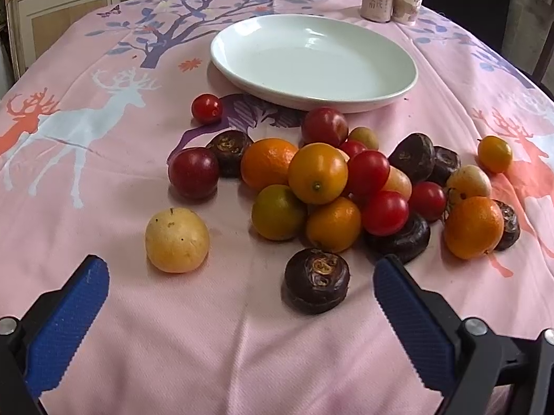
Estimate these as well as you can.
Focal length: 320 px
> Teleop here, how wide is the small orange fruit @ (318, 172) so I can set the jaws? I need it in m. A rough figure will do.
0.04 m
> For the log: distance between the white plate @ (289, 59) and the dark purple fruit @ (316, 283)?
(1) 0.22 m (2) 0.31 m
2
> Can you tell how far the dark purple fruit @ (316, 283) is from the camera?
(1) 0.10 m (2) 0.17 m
2
